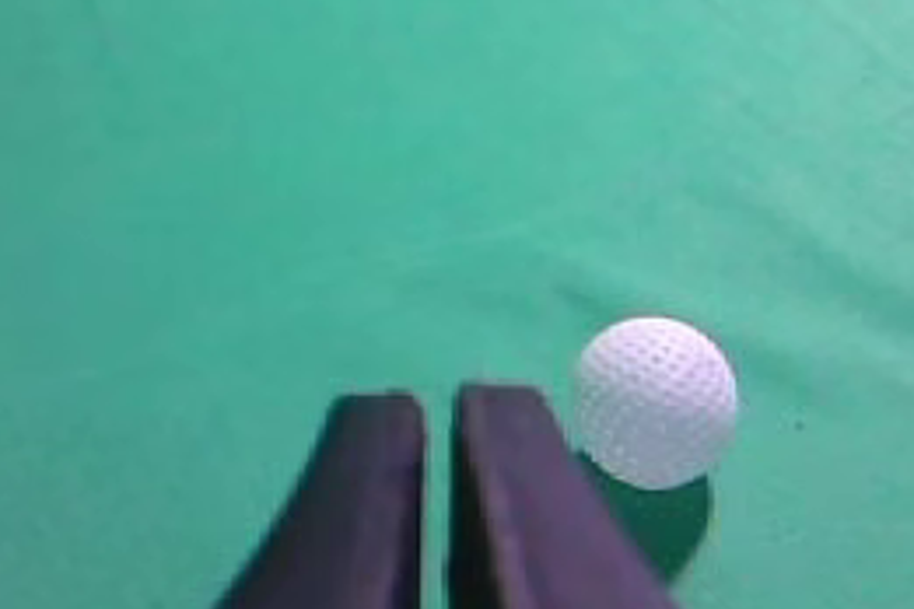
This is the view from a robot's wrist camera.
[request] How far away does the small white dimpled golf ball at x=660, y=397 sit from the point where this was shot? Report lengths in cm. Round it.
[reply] about 40 cm
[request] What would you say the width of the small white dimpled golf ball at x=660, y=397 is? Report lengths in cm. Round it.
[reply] about 4 cm
